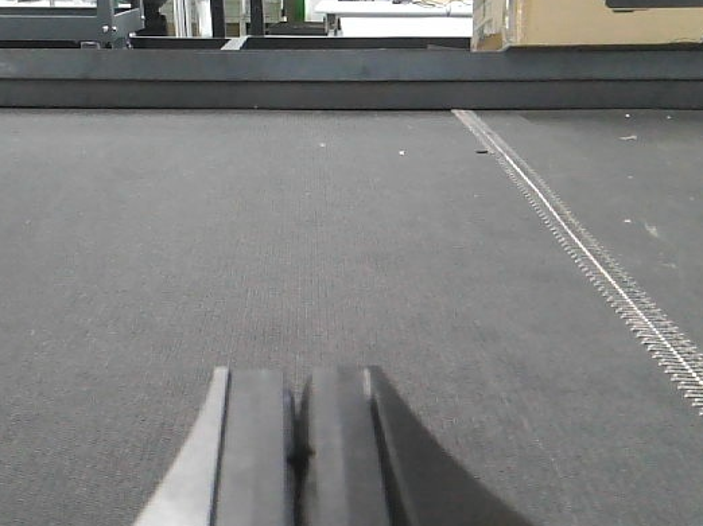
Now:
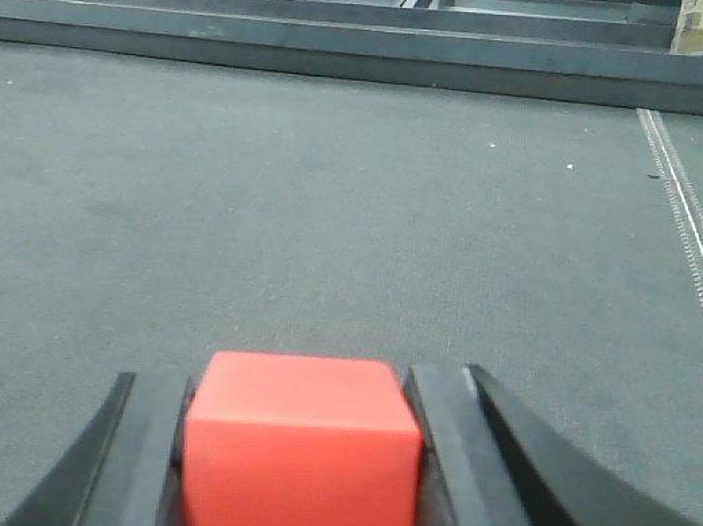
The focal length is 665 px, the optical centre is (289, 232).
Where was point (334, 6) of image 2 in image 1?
[144, 51]
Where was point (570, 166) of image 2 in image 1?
[402, 152]
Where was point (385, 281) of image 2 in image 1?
[224, 263]
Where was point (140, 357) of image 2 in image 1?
out of view
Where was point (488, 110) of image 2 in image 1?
[313, 121]
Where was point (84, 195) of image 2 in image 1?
out of view
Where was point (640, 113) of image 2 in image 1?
[455, 112]
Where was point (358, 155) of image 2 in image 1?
[182, 163]
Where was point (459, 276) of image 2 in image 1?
[308, 248]
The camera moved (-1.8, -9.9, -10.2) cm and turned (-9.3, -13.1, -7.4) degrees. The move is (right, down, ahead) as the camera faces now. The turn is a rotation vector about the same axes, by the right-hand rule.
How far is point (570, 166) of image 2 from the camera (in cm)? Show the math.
Same point in image 1: (402, 152)
Lens distortion: small
Without the rotation = (402, 152) rotated by (9.3, 13.1, 7.4) degrees = (593, 57)
Parallax in y = 57 - 166 = -109 px
Pixels from centre = 57 - 232 = -175 px
Depth = (focal length · move down - pixels from centre · move ahead) / parallax = (665 · (-9.9) - (-175) · (-10.2)) / (-109) = (-6583.5 - 1785) / (-109) = -8368.5 / (-109) = 76.8 cm
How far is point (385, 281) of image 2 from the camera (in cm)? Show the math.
Same point in image 1: (224, 263)
Lens distortion: small
Without the rotation = (224, 263) rotated by (9.3, 13.1, 7.4) degrees = (380, 156)
Parallax in y = 156 - 281 = -125 px
Pixels from centre = 156 - 232 = -76 px
Depth = (focal length · move down - pixels from centre · move ahead) / parallax = (665 · (-9.9) - (-76) · (-10.2)) / (-125) = (-6583.5 - 775.2) / (-125) = -7358.7 / (-125) = 58.9 cm
